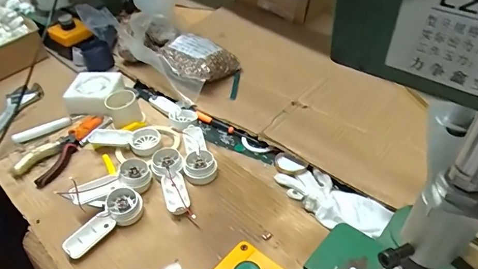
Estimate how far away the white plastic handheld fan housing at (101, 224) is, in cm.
48.8
